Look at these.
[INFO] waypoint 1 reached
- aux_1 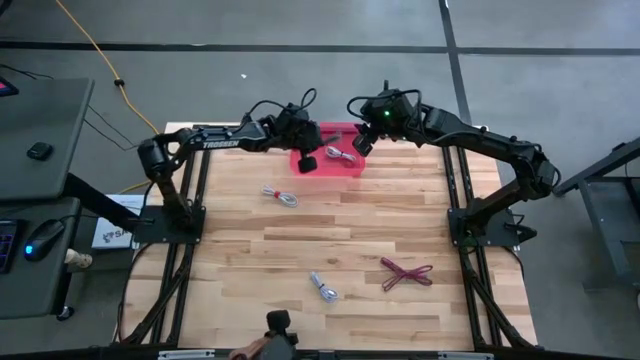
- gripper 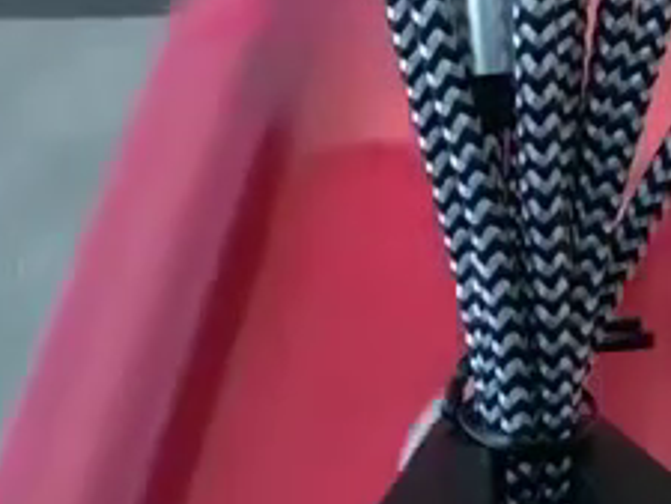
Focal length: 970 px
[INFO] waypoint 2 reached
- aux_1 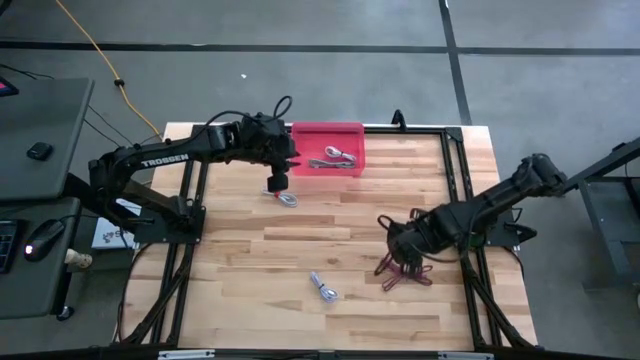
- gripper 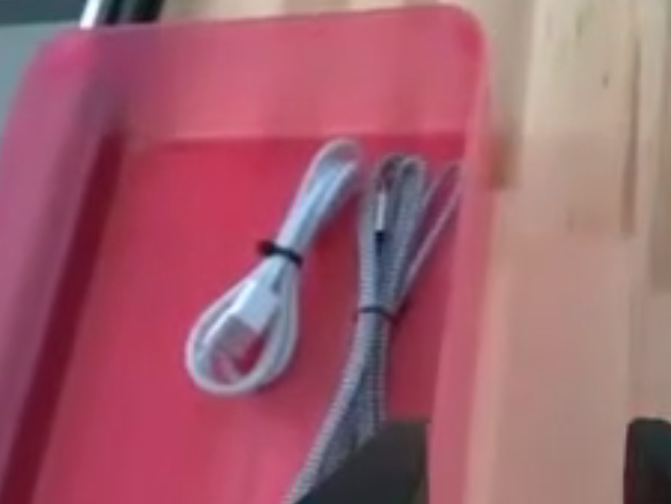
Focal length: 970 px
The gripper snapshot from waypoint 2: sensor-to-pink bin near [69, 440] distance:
0.390 m
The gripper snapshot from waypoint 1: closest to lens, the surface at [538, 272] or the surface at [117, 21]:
the surface at [538, 272]
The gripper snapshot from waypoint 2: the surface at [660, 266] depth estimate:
0.341 m
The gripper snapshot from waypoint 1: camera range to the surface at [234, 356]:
0.277 m
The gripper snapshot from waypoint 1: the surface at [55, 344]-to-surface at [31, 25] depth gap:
1.529 m
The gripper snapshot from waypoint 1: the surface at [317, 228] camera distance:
0.289 m
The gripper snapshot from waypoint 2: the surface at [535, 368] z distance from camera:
0.341 m
